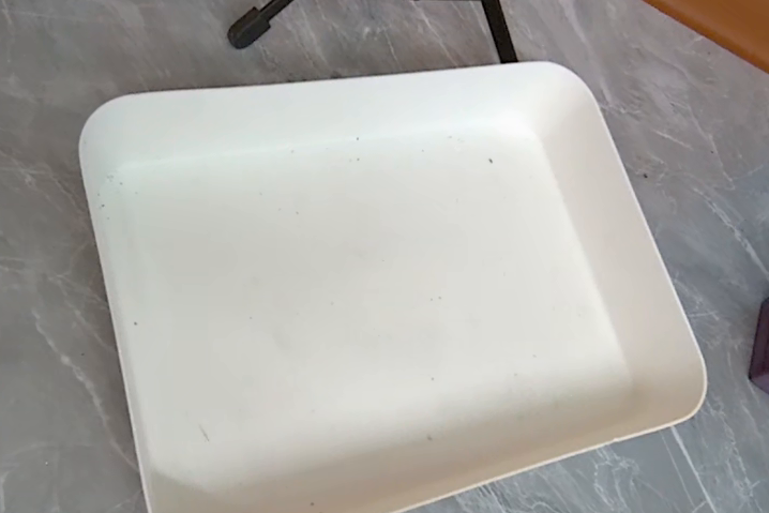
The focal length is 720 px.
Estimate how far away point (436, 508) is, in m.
0.331
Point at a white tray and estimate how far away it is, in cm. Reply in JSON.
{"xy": [397, 317], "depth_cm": 35.7}
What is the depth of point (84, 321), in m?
0.314
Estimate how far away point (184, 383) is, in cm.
31.6
